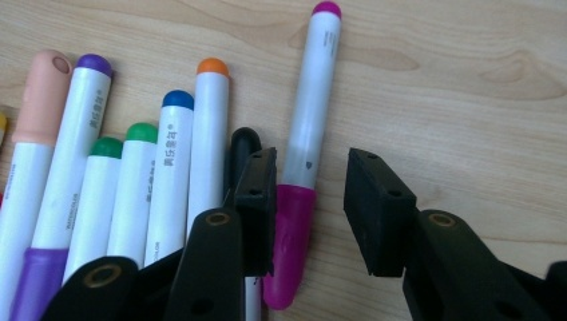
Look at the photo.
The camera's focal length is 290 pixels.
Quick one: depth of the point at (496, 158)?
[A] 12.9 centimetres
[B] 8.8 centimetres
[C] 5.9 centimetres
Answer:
[A] 12.9 centimetres
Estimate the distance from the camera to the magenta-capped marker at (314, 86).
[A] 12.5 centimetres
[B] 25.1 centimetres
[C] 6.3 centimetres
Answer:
[A] 12.5 centimetres
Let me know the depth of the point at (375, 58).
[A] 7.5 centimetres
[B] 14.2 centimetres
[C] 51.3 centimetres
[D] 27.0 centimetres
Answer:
[B] 14.2 centimetres
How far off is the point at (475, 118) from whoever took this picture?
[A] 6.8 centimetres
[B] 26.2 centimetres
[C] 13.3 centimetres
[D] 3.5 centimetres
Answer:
[C] 13.3 centimetres
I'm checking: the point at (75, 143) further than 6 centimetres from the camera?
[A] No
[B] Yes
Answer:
[B] Yes
